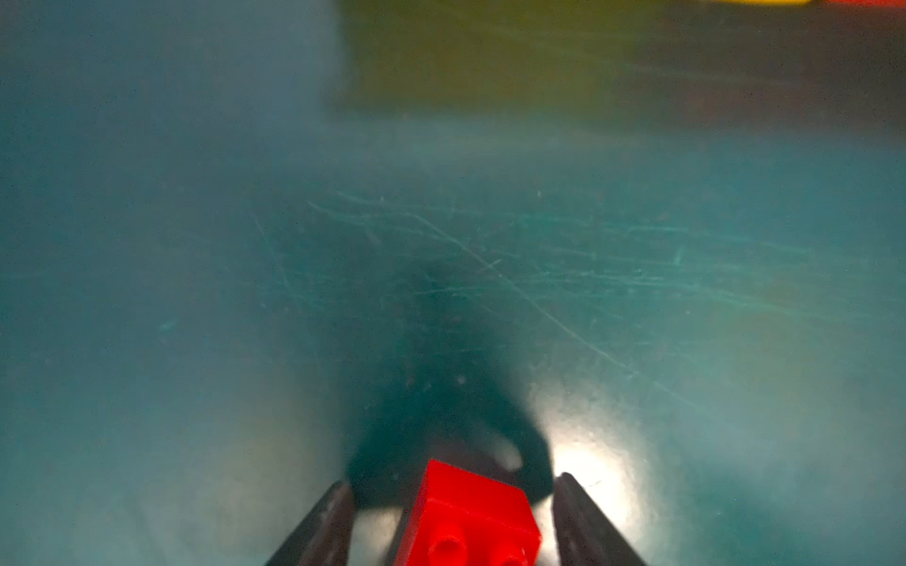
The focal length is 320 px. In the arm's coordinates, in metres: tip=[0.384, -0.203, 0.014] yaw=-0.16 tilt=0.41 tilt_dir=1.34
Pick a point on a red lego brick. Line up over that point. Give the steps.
Red lego brick: pixel (470, 525)
Going straight down, the gripper lands at: (444, 487)
Offset right in the image ≈ 0.006 m
Offset up in the image ≈ -0.001 m
Image right, in the arm's axes = (cos(yaw), sin(yaw)) = (cos(-0.16), sin(-0.16)) = (0.987, -0.159)
Image up, in the arm's axes = (-sin(yaw), cos(yaw)) = (0.159, 0.987)
Move = offset right × image right + offset up × image up = 0.006 × (0.987, -0.159) + (-0.001) × (0.159, 0.987) = (0.006, -0.002) m
New position = tip + move = (0.384, -0.203) + (0.006, -0.002) = (0.390, -0.205) m
Distance to move = √(0.006² + (-0.002)²) = 0.006 m
Lined up to begin with (within 0.02 m)? 0.006 < 0.02, so yes
